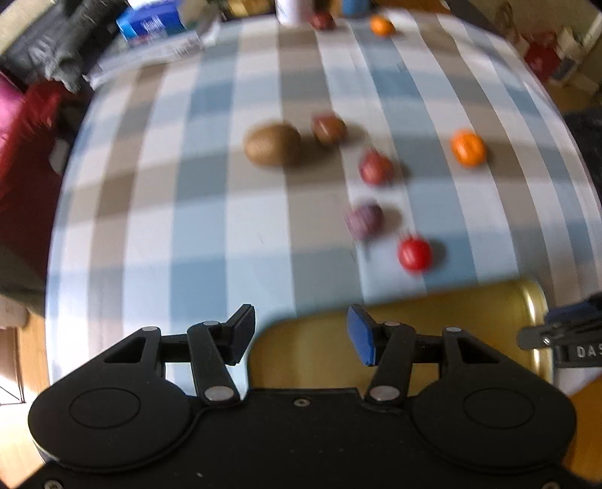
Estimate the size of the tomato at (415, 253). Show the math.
Actual span ≈ 3.2 cm
Edges: (415, 236), (415, 272)
Span in pixels = 272 - 236 = 36 px
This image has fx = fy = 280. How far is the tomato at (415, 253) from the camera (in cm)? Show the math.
Depth = focal length · actual span / span in pixels = 280 · 3.2 / 36 = 24.9 cm
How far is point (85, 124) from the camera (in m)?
0.347
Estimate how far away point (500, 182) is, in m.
0.284
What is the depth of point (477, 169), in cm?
29.0
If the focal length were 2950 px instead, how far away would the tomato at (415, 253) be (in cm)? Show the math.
Depth = focal length · actual span / span in pixels = 2950 · 3.2 / 36 = 262.2 cm
